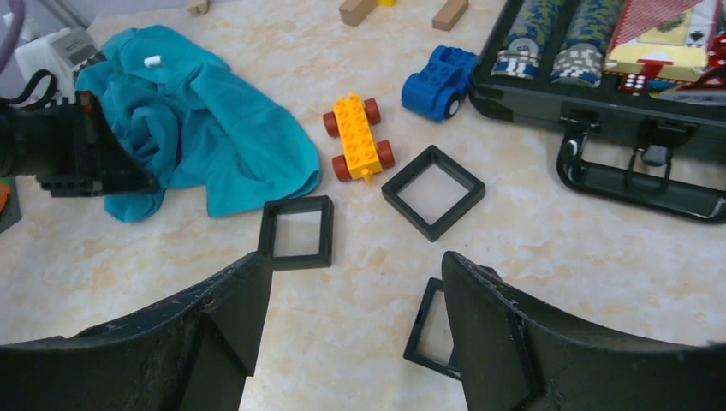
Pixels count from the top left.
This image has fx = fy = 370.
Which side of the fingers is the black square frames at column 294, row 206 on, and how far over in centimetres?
6.6 to the left
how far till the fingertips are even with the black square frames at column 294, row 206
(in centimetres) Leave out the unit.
16.8
